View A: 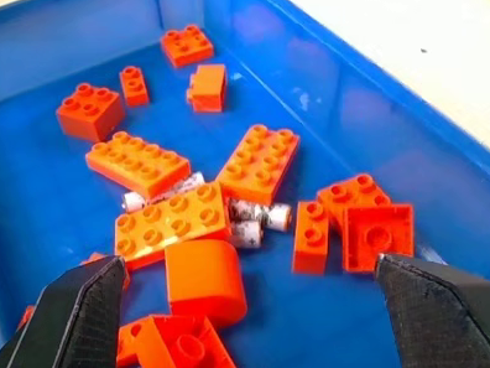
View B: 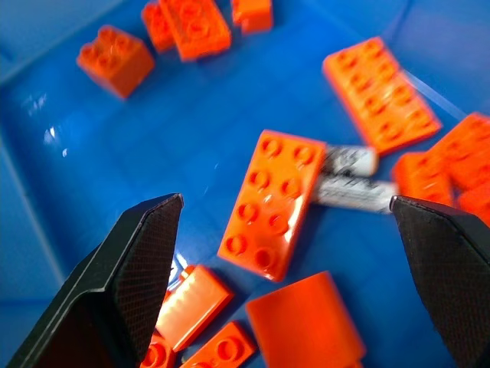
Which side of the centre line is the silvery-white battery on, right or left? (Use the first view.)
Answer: Left.
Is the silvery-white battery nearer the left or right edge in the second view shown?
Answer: Right.
